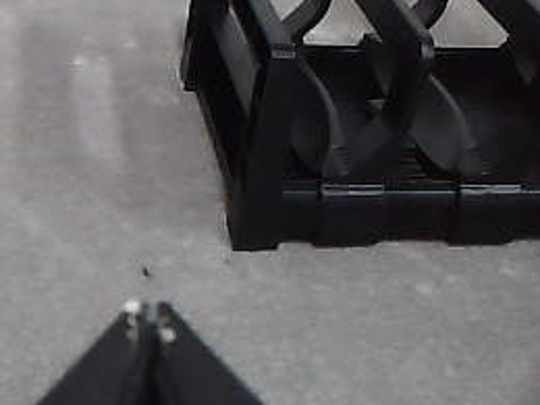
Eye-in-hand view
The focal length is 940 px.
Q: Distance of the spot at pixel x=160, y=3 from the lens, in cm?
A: 46.8 centimetres
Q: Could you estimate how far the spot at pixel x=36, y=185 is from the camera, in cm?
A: 33.6 centimetres
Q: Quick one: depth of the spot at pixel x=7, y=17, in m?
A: 0.430 metres
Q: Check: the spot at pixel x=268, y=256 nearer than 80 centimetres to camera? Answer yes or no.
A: yes
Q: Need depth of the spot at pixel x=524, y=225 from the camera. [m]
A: 0.357 metres
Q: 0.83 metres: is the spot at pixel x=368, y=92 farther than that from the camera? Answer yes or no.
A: no
